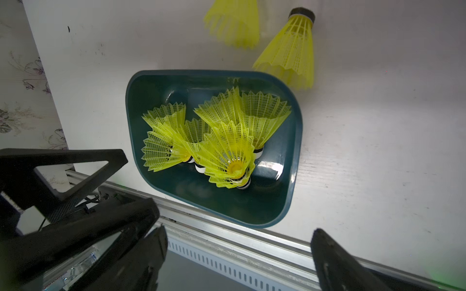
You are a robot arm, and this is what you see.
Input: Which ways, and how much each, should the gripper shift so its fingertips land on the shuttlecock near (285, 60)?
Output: Right by 4.5 centimetres, then up by 8.6 centimetres, then forward by 10.0 centimetres.
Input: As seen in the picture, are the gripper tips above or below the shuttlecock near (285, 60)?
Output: Below.
